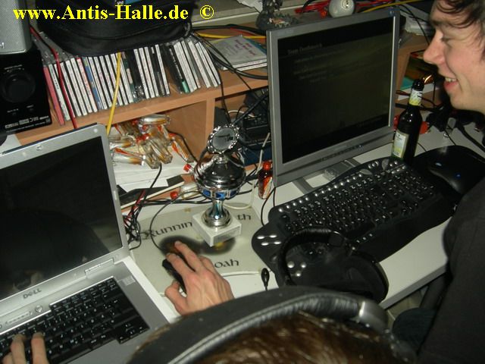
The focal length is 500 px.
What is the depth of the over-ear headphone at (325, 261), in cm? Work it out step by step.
Edge pixels: (275, 259), (388, 280)
Physical span across the view ≈ 22.1 cm
Span in pixels = √((388 - 275)² + (280 - 259)²) = 115 px
Depth = focal length · physical span / span in pixels = 500 · 22.1 / 115 = 96.1 cm
